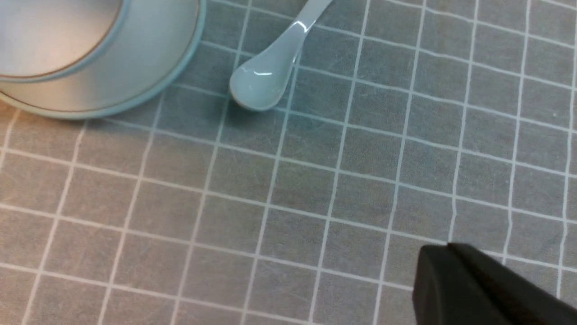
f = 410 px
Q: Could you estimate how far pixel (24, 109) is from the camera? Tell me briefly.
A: Pixel (24, 109) has a depth from the camera of 0.287 m.
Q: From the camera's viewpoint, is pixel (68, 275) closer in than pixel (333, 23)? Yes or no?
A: yes
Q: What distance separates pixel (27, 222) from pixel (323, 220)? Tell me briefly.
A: A string stretched from pixel (27, 222) to pixel (323, 220) would measure 0.212 m.
